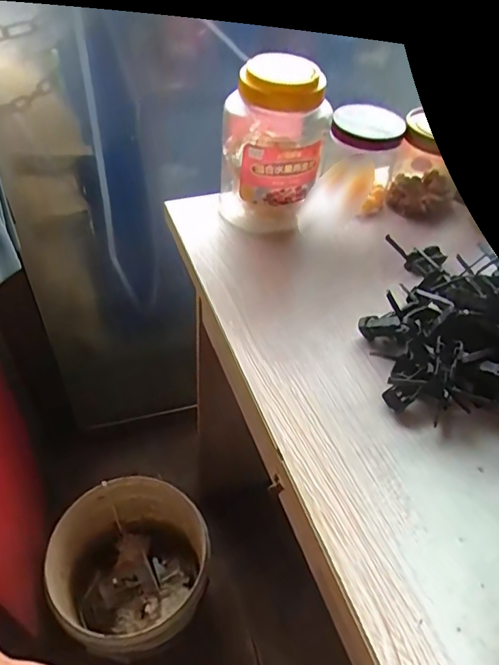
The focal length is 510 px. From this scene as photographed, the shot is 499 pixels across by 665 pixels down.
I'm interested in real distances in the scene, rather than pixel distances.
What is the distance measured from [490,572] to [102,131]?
94.1 cm

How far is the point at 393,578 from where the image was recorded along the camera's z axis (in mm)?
342

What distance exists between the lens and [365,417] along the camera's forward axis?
1.409 feet

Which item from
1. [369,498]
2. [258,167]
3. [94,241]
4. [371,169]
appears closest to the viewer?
[369,498]

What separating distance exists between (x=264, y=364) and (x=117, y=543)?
2.417 ft

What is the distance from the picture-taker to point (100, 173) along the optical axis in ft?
3.392

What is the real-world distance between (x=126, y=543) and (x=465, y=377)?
2.697 ft

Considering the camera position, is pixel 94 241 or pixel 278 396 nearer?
pixel 278 396

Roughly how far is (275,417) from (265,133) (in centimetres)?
33.3

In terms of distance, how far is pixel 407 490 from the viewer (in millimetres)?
387

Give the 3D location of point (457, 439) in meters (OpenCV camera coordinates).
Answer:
(0.172, 0.088, 0.419)

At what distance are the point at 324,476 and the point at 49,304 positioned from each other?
125.8cm

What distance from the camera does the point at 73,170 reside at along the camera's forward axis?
1.046 metres

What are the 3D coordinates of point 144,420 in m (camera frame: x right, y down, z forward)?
(-0.250, 0.210, 1.205)

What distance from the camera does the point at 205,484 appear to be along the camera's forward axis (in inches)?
43.82

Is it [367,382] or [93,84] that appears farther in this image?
[93,84]

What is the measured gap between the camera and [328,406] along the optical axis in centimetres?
43.5

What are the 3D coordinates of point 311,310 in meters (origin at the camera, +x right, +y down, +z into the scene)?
(0.065, -0.023, 0.535)

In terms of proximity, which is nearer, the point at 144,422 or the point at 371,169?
the point at 371,169

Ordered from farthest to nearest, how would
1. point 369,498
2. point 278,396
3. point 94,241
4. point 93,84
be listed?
point 94,241
point 93,84
point 278,396
point 369,498

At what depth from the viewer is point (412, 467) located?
400 mm

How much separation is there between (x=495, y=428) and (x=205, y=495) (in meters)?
0.793

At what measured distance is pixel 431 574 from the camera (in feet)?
1.134
